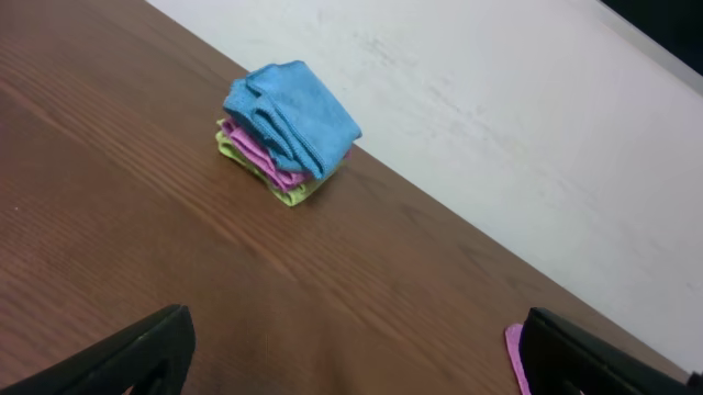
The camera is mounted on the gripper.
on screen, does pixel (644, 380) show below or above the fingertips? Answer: below
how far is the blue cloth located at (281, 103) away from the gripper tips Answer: 30.0 cm
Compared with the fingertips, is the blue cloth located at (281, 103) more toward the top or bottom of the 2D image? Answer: top
